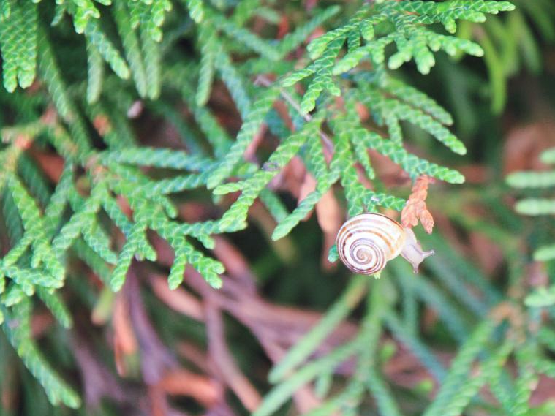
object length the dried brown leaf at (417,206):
10 millimeters
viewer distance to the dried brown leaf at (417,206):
193 millimeters
